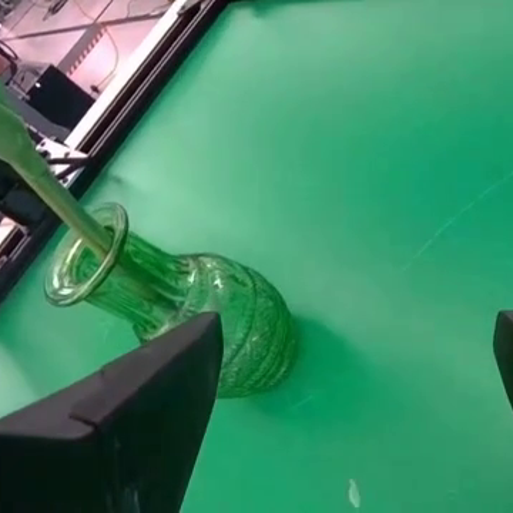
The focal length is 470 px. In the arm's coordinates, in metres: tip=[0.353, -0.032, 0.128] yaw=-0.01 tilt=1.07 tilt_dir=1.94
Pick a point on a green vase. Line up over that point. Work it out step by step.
Green vase: at (154, 287)
Spot straight below the gripper: (509, 434)
Gap right in the picture ≈ -0.117 m
Gap up in the picture ≈ 0.058 m
Picture right, in the arm's axes = (cos(yaw), sin(yaw)) = (cos(-0.01), sin(-0.01)) = (1.000, -0.010)
Picture up, in the arm's axes = (-sin(yaw), cos(yaw)) = (0.010, 1.000)
Move = gap right × picture right + gap up × picture up = -0.117 × (1.000, -0.010) + 0.058 × (0.010, 1.000) = (-0.116, 0.059) m
Goal = tip + move = (0.353, -0.032) + (-0.116, 0.059) = (0.237, 0.027) m
Distance to move = √((-0.116)² + 0.059²) = 0.130 m
Already lined up (within 0.02 m)? 0.130 ≥ 0.02, so no
